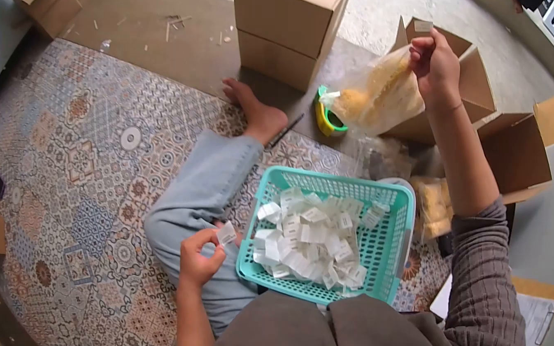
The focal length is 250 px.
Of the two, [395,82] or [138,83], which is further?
[138,83]

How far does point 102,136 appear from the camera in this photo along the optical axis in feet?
2.200

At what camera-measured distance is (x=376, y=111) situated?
0.356 m

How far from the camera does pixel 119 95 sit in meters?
0.705

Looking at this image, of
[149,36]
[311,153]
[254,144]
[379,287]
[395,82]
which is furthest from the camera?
[149,36]

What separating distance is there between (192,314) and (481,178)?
465 millimetres

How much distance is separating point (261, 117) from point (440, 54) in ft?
1.524

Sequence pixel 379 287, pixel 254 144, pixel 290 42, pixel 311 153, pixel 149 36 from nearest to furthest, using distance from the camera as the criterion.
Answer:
pixel 379 287 < pixel 290 42 < pixel 254 144 < pixel 311 153 < pixel 149 36

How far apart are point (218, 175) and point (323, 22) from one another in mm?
400

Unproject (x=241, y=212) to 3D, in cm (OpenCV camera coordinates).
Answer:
(-9.2, 10.2, 65.1)

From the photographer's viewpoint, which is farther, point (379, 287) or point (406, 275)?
point (406, 275)

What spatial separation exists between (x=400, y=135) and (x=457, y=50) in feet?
1.042

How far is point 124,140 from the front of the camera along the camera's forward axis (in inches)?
26.34

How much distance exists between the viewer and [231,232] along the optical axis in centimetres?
39.5

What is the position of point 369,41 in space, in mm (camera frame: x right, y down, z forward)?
(362, -516, 855)

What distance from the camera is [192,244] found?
0.353 m

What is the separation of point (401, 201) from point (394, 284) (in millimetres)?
166

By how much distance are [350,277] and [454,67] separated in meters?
0.433

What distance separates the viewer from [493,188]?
0.806ft

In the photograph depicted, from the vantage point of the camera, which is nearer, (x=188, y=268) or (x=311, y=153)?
(x=188, y=268)

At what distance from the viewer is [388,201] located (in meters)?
0.506

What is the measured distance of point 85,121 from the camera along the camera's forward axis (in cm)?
66.5

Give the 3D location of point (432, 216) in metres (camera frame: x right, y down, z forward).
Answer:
(0.416, 0.123, 0.581)
